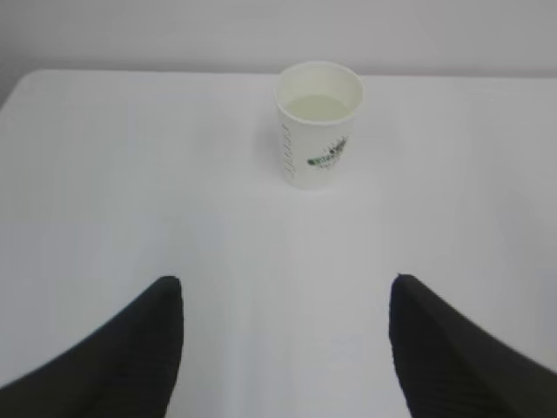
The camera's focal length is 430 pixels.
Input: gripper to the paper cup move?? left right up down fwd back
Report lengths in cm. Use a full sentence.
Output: The three-part move needed to put the fingertips on the paper cup is 3.6 cm right, 1.0 cm up and 34.7 cm forward.
